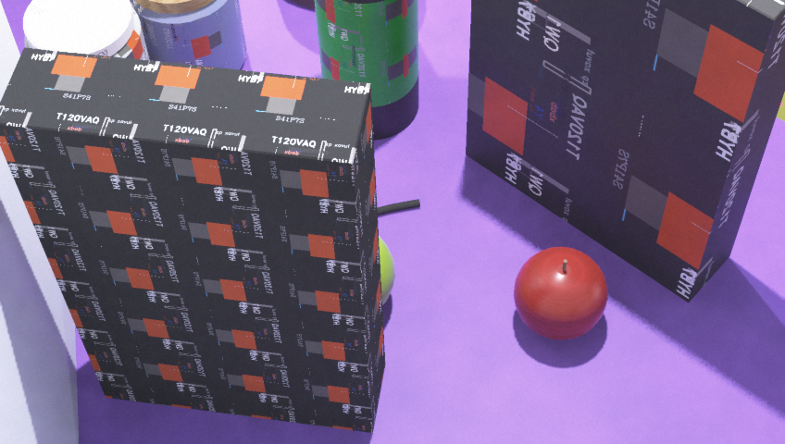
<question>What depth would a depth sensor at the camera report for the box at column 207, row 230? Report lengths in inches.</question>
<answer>28.1</answer>
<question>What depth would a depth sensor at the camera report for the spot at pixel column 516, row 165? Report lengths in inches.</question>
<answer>38.6</answer>
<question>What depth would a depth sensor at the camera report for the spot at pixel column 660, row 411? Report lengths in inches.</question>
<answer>35.0</answer>
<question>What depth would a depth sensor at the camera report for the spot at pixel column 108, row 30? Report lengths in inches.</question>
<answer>37.4</answer>
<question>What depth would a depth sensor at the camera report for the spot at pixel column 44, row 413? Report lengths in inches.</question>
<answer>31.0</answer>
